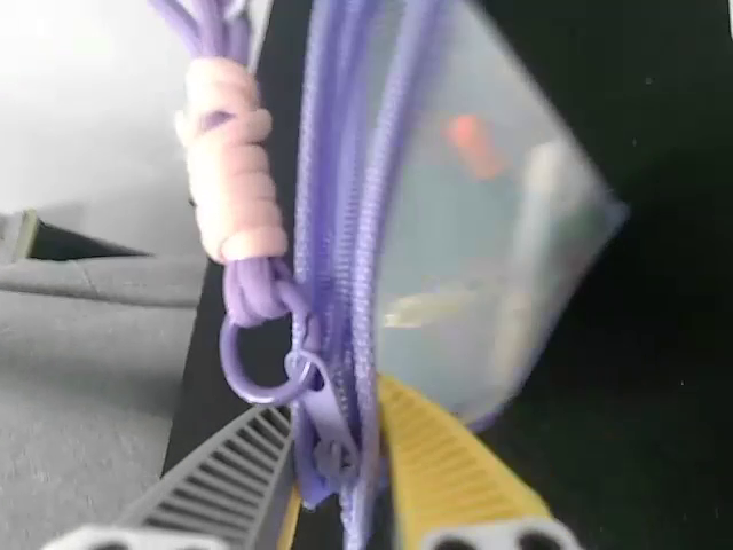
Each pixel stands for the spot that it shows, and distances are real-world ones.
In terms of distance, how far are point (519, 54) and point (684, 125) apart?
13.3cm

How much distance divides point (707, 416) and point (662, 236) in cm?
8.7

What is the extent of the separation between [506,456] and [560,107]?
214 mm

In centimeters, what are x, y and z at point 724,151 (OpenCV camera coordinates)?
(17.7, -5.6, 25.0)

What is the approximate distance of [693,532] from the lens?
220 mm

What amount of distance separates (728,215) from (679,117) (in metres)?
0.062

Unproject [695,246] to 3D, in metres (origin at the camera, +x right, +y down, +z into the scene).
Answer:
(0.162, -0.011, 0.248)

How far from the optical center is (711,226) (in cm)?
24.5

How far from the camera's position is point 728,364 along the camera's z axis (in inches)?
8.94

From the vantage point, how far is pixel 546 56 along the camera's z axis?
347 mm

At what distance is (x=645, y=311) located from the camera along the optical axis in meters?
0.258

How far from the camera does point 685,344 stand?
24.2cm

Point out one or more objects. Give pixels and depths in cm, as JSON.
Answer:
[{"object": "slider", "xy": [323, 419], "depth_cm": 11.5}]

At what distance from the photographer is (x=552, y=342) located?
0.287 meters

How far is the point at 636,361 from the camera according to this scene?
0.839ft
